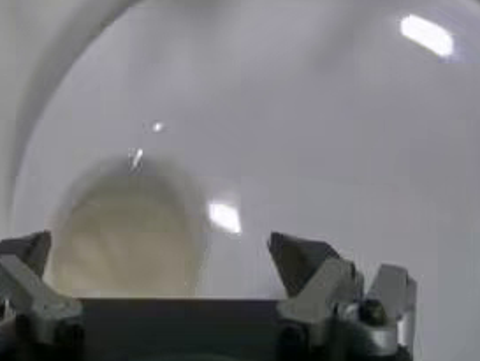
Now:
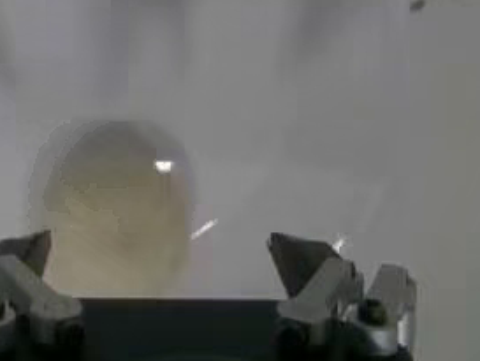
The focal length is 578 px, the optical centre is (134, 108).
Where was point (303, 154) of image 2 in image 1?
[477, 327]
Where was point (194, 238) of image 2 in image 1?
out of view
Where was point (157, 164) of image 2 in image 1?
hidden
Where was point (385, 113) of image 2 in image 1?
out of view
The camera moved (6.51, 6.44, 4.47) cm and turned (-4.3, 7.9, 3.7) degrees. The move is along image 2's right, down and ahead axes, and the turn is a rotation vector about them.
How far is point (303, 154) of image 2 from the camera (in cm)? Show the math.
Match in image 1: (477, 327)
Lens distortion: small
With the camera's turn undone = (477, 327) rotated by (4.3, -7.9, -3.7) degrees = (381, 248)
Disparity in y = 248 - 154 = 94 px
Pixels from centre = 248 - 108 = 140 px
Depth = (focal length * move down - pixels from centre * move ahead) / disparity = (578 * 6.44 - 140 * 4.47) / 94 = (3722.32 - 625.8) / 94 = 3096.52 / 94 = 32.9 cm
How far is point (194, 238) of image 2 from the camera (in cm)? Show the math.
Match in image 1: out of view, so can't triangulate
Depth by eye ≈ 32.3 cm
